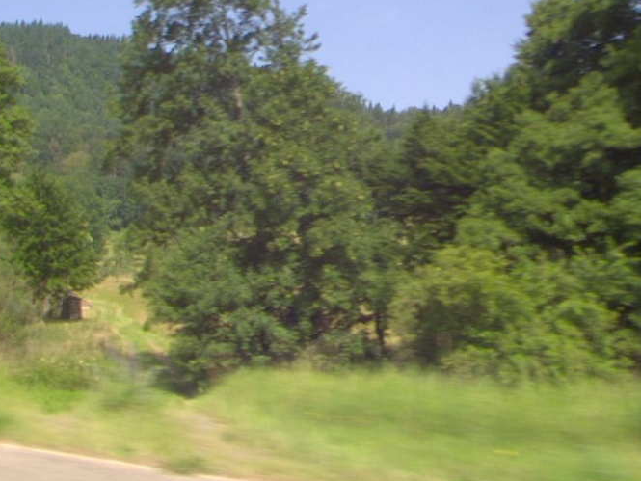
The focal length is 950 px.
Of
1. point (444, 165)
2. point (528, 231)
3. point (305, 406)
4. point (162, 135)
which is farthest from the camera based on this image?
point (162, 135)

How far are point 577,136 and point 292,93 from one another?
421 inches

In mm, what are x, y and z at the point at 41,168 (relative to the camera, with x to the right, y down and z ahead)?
(-22721, -5641, 76968)

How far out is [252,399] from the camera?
32.5 feet

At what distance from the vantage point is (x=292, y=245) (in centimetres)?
3393

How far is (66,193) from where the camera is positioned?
7719 centimetres

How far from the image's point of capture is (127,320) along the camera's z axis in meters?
79.6

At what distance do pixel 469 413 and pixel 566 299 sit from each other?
62.0 feet

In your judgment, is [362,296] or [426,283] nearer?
[426,283]

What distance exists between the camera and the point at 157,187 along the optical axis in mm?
35382

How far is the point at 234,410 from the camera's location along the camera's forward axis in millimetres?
10207

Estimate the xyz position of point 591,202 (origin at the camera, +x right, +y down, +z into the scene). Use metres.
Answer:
(7.68, -1.03, 26.94)

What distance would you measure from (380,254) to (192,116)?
34.8ft

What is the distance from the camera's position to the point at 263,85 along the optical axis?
3371cm

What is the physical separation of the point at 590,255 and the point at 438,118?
13.1 meters

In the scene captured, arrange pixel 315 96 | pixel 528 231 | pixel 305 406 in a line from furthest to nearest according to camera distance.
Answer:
pixel 315 96 > pixel 528 231 > pixel 305 406

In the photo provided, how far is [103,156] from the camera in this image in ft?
121

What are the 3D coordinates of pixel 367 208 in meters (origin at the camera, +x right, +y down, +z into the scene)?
(1.67, -1.07, 33.44)

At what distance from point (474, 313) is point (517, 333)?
130 cm

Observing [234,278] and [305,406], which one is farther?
[234,278]

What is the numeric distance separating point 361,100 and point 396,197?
367cm

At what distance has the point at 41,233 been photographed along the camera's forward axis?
7551cm

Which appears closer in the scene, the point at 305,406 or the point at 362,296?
the point at 305,406
